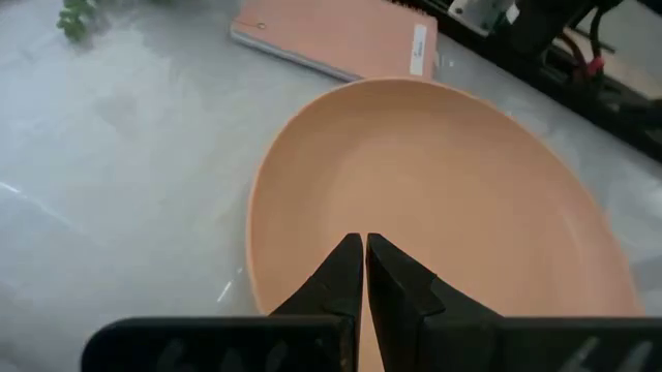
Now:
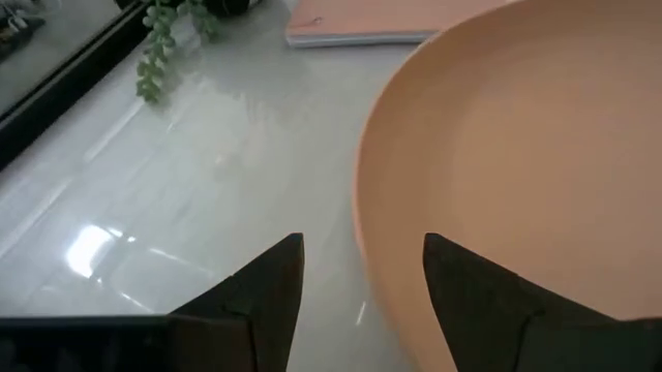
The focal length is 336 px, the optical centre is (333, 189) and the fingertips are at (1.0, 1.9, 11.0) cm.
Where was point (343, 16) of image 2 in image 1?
[285, 31]
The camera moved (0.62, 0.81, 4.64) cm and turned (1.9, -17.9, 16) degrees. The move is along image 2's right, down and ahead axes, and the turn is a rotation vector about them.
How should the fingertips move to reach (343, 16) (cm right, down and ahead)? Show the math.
Match in image 1: (285, 31)
Lens distortion: small
Corrected for the turn = (285, 31) rotated by (-1.9, 17.9, -16) degrees = (350, 51)
Disparity in y = 51 − 16 = 35 px
Pixels from centre = 51 − 189 = -138 px
Depth = (focal length × move down − pixels from centre × move ahead) ÷ disparity = (336 × 0.81 − (-138) × 4.64) ÷ 35 = (272.16 − (-640.32)) ÷ 35 = 912.48 ÷ 35 = 26.1 cm
Right of the camera ≈ 0.8 cm
Down from the camera ≈ -13.6 cm
Offset = (right, down, depth) − fingertips = (0.8, -13.6, 26.1) − (1.0, 1.9, 11.0) = (-0.2, -15.5, 15.1) cm
If I closed now, would that point be between the fingertips? no
